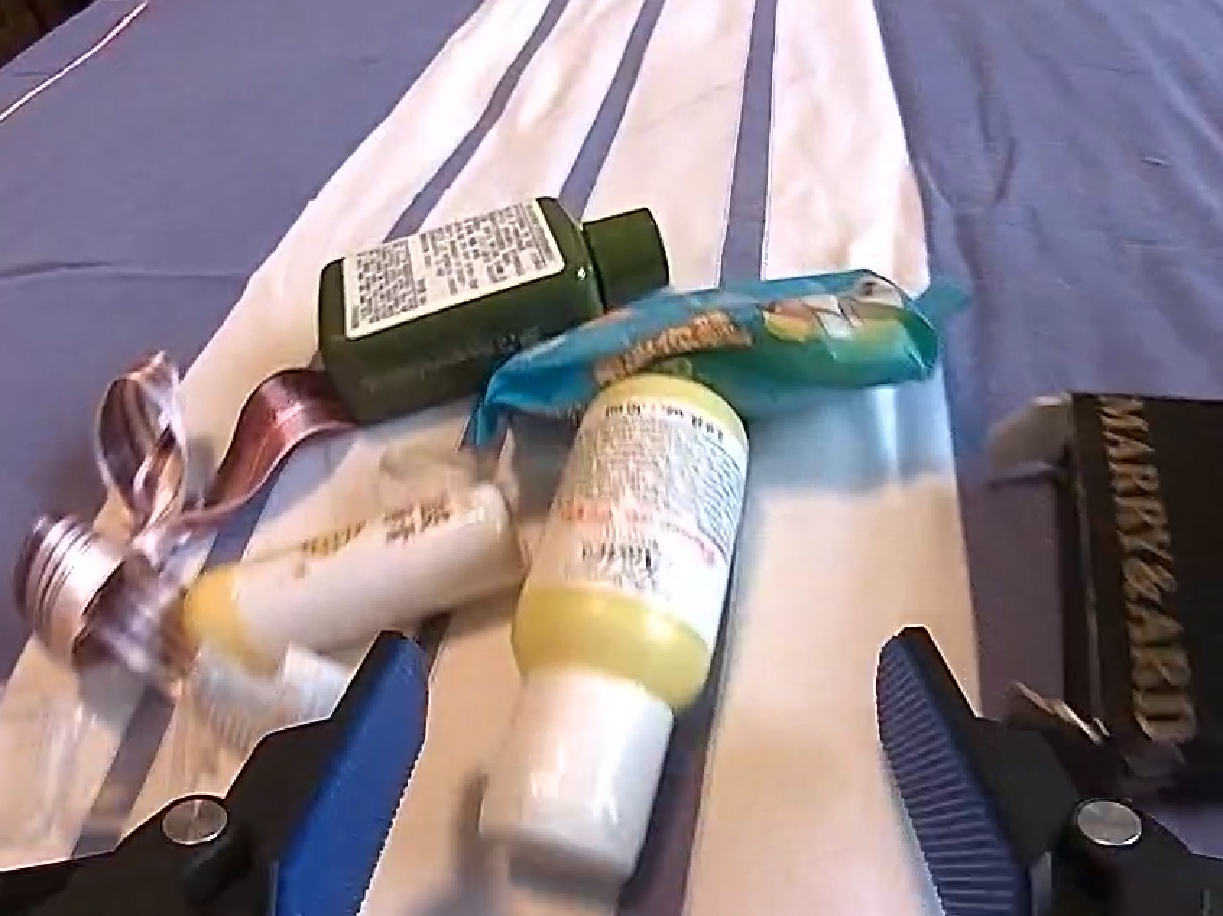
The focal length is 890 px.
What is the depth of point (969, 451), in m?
0.169
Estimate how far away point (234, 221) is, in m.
0.293
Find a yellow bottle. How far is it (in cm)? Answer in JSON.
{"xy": [626, 580], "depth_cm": 12.9}
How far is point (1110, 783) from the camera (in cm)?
10.8
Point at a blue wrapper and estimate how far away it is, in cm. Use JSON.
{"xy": [735, 340], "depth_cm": 15.7}
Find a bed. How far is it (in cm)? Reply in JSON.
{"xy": [1154, 87], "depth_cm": 27.4}
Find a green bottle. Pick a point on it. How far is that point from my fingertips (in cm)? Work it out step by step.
Where the fingertips would meet: pixel (651, 676), depth: about 12.9 cm
Green bottle: pixel (474, 311), depth: about 19.1 cm
Forward = object depth - fingertip depth = 19.1 - 12.9 = 6.2 cm
Right of the fingertips: about -3.8 cm
Down from the fingertips: about -6.3 cm
Total distance = sqrt(forward^2 + right^2 + down^2) = sqrt(6.2^2 + (-3.8)^2 + (-6.3)^2) = 9.6 cm
